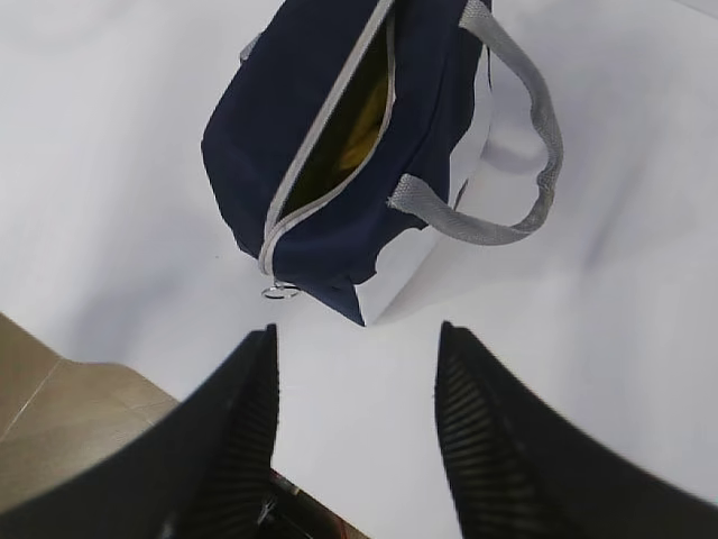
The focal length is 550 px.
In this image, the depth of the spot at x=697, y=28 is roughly 54cm.
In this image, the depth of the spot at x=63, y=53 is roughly 57cm.
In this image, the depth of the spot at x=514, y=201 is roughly 50cm.
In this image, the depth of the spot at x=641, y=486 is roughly 7cm.
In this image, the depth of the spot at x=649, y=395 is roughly 45cm.
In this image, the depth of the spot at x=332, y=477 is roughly 45cm.
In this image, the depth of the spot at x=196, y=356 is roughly 48cm.
